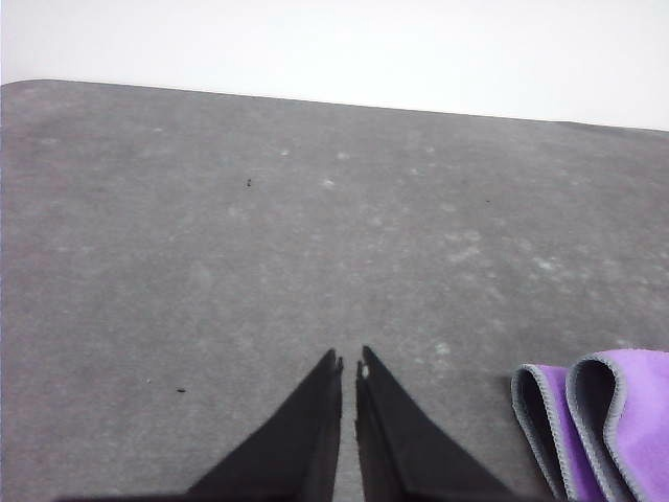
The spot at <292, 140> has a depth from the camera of 56.9 centimetres.
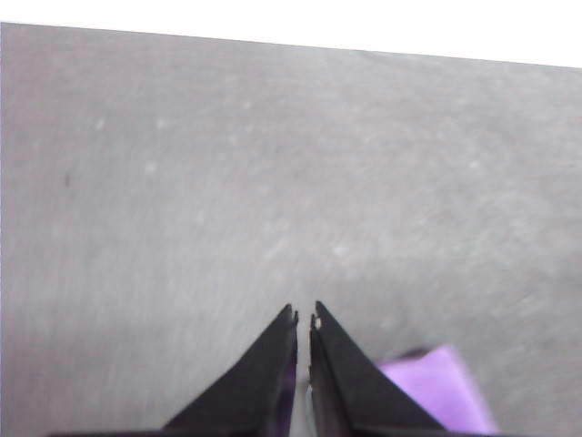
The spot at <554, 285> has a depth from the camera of 48.0 centimetres.
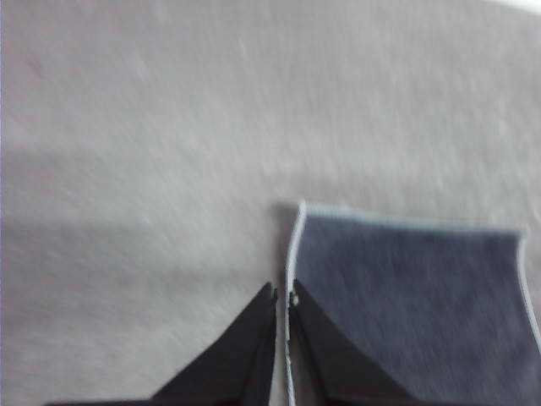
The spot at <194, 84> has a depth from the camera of 34.8 centimetres.
